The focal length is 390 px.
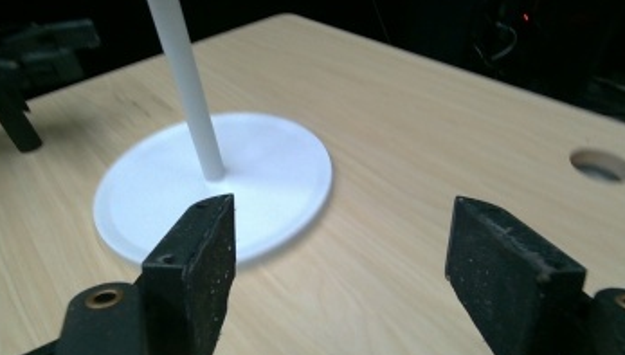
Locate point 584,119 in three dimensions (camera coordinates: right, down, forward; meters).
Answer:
(0.280, -0.059, 0.410)

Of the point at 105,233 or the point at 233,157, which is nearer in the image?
the point at 105,233

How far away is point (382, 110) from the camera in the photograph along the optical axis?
0.443 metres

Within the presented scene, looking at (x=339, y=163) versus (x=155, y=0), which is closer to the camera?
(x=155, y=0)

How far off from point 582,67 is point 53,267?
172.9cm

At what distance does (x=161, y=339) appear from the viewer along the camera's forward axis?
0.224ft

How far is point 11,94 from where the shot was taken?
0.378m

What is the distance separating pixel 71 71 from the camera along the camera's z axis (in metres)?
0.339

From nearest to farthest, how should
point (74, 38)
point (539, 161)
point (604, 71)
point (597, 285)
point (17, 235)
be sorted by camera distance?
point (597, 285) < point (17, 235) < point (539, 161) < point (74, 38) < point (604, 71)

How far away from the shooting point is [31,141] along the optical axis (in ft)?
1.340

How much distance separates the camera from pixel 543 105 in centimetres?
43.4

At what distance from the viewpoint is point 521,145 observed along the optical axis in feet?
1.253

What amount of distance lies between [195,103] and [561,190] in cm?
30.6

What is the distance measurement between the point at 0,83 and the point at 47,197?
103 millimetres

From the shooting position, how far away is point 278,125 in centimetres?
40.9

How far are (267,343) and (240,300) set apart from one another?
3.8cm

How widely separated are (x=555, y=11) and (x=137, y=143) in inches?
62.72

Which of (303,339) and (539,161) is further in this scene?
(539,161)

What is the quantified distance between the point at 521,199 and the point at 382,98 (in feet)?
0.651

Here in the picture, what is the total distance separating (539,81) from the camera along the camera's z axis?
1616mm

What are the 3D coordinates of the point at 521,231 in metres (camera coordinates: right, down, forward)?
(0.042, 0.011, 0.080)

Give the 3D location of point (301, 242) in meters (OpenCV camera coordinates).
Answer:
(-0.008, 0.050, 0.300)

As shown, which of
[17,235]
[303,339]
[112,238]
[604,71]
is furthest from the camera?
[604,71]
